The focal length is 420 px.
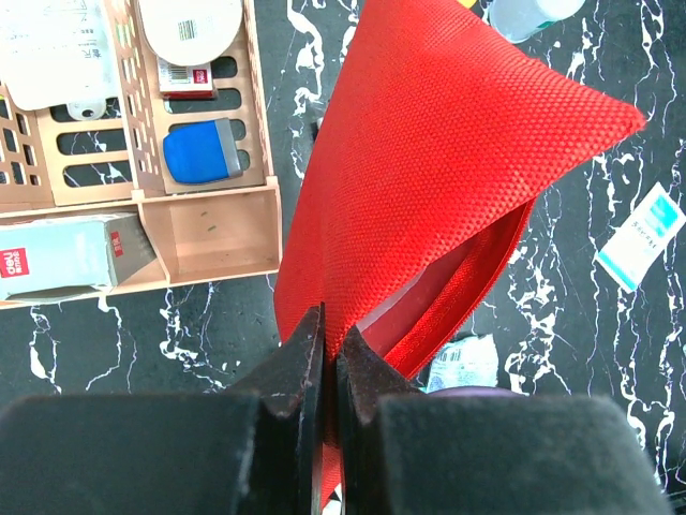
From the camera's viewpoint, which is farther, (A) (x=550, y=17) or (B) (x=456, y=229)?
(A) (x=550, y=17)

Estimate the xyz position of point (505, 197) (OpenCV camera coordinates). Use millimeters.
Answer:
(37, -14, 92)

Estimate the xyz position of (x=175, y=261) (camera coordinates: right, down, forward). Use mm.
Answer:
(-125, 1, 328)

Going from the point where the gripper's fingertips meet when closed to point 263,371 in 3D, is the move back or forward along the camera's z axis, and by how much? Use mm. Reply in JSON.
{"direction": "back", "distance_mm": 62}

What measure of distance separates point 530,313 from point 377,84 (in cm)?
35.8

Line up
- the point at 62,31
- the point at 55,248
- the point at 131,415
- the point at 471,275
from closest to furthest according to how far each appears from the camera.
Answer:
1. the point at 131,415
2. the point at 471,275
3. the point at 55,248
4. the point at 62,31

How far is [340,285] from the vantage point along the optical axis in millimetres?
117

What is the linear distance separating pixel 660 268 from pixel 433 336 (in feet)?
1.36

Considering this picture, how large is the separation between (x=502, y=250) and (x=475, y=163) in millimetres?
58

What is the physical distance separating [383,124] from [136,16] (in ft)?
0.88

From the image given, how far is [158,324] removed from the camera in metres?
0.35

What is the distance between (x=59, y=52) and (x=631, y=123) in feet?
1.08

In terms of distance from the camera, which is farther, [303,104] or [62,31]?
[303,104]

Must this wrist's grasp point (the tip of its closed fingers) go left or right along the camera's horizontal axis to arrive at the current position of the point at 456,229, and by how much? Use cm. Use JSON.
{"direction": "right", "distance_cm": 2.9}

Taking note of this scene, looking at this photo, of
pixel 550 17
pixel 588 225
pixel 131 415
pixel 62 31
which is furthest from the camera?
pixel 588 225

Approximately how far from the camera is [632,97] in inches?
15.91

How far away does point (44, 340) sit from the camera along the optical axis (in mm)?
331

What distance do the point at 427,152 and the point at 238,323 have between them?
0.29 metres

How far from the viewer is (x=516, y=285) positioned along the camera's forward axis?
1.343 feet

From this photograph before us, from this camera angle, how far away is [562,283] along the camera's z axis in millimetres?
420

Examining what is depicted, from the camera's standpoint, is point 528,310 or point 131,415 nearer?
point 131,415

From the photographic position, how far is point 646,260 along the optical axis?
0.43 m

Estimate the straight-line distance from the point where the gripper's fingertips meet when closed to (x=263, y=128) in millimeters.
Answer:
171

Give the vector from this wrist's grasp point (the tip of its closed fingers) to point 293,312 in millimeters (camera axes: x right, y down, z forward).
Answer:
(-14, 1, 14)

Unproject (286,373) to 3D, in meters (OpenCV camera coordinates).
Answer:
(-0.010, 0.023, 0.085)

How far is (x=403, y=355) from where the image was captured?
0.16 m

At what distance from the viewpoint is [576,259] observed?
16.47 inches
